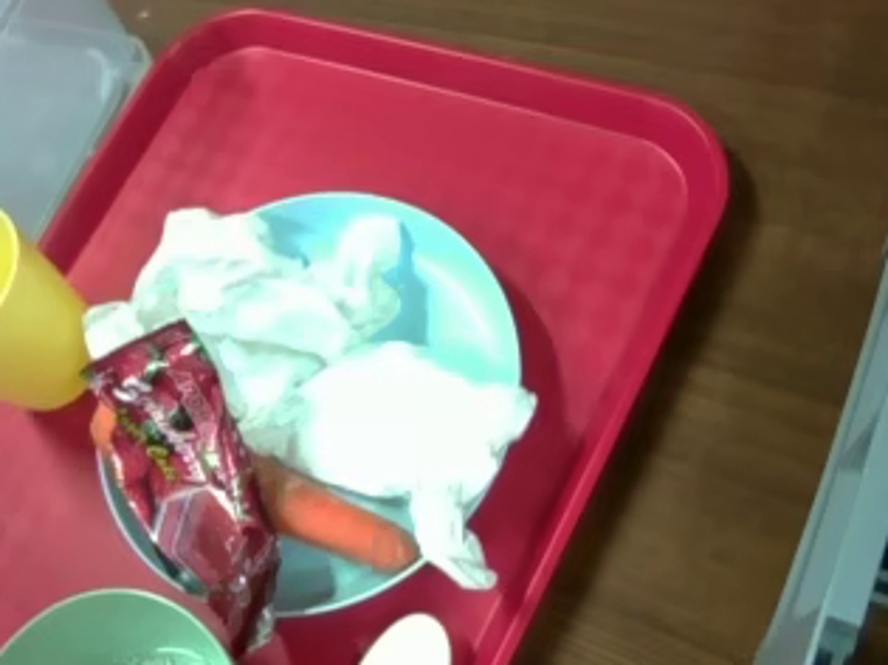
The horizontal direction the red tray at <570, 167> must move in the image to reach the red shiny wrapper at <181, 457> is left.
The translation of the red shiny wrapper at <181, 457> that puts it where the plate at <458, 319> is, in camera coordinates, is 10.9 centimetres to the right, 5.5 centimetres up and 2.2 centimetres forward.
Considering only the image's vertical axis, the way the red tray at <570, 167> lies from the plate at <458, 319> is up.
